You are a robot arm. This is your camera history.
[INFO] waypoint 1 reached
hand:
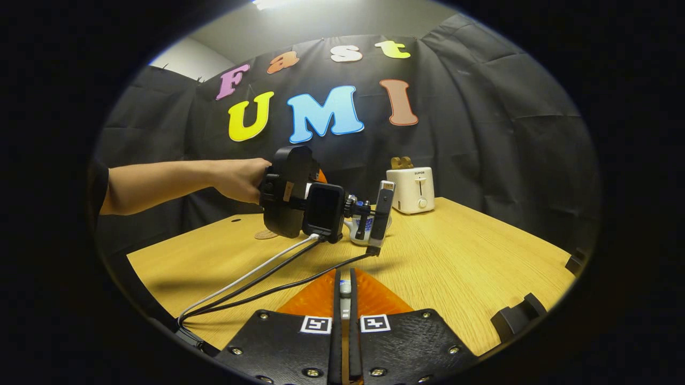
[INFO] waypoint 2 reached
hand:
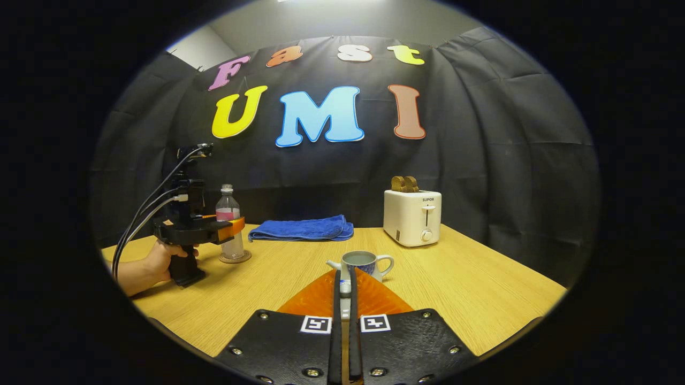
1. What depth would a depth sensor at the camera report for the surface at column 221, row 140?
604 mm or so.
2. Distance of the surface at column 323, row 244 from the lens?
That's 490 mm.
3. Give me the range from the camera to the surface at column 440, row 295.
Approximately 204 mm.
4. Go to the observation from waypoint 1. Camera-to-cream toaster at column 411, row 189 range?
I'd say 502 mm.
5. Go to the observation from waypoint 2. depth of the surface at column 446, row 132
That's 616 mm.
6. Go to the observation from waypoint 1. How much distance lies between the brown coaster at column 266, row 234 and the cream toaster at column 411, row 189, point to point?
About 481 mm apart.
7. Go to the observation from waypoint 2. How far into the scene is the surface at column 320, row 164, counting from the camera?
It's roughly 623 mm from the lens.
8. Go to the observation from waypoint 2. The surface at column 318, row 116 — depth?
I'd say 609 mm.
